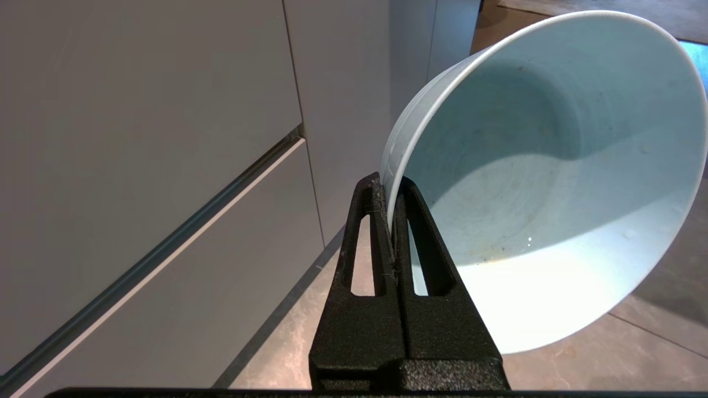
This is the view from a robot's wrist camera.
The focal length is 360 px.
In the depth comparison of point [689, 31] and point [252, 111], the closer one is point [252, 111].
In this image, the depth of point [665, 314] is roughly 79.3 cm.
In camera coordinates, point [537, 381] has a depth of 70.8 cm.
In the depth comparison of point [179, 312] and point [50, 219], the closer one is point [50, 219].
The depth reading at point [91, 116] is 29.6 cm.
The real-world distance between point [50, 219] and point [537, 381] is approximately 81.5 cm.
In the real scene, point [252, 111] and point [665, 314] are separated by 95.9 cm, point to point.
